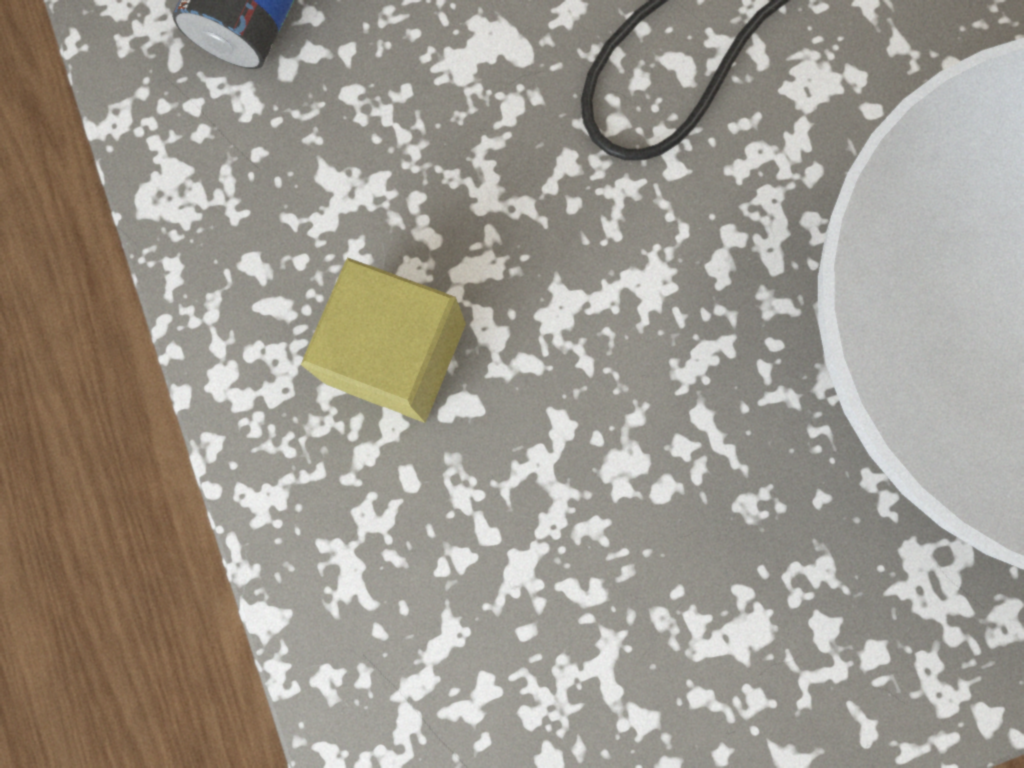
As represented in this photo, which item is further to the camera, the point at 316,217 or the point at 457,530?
the point at 316,217

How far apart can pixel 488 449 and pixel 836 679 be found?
0.131 m

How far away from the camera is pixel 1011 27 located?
33.7cm

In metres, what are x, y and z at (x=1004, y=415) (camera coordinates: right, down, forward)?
(0.158, 0.010, 0.308)

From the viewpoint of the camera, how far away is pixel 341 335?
28.9 centimetres

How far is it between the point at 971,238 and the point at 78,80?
317 millimetres

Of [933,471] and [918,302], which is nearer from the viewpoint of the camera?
[933,471]

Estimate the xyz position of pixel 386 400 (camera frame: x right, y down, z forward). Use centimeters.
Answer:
(-3.9, 0.5, 29.6)

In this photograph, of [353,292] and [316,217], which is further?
[316,217]

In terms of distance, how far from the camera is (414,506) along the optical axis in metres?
0.315

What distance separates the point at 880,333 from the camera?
31.0 centimetres

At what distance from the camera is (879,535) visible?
0.307 m

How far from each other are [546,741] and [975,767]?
0.131 m

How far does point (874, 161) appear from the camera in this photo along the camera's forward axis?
0.280m

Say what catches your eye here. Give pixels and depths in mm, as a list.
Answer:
- cube (385, 339): 289 mm

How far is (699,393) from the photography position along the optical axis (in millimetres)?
318

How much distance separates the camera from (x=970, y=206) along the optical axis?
315 mm

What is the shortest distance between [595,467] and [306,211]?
134 millimetres
